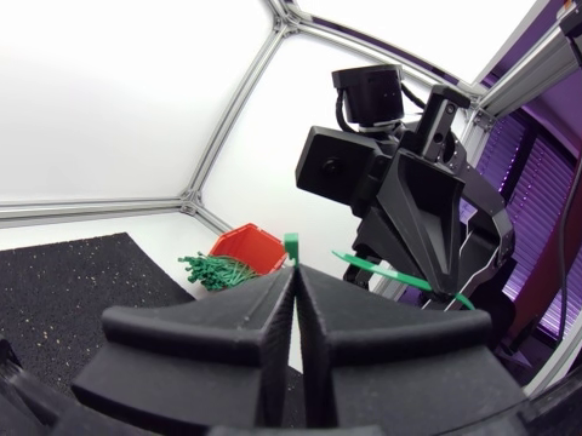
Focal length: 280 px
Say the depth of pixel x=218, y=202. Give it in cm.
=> The range from the camera to pixel x=218, y=202 is 94.0 centimetres.
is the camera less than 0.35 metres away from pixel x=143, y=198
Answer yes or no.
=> No
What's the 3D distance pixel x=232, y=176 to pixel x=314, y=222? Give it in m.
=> Straight-line distance, pixel x=232, y=176 to pixel x=314, y=222: 0.322 metres.
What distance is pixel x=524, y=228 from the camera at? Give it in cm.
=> The z-distance from the camera to pixel x=524, y=228 is 196.5 centimetres.
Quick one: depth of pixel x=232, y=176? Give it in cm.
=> Pixel x=232, y=176 appears at a camera distance of 91.6 centimetres.
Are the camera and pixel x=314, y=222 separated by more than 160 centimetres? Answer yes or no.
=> No
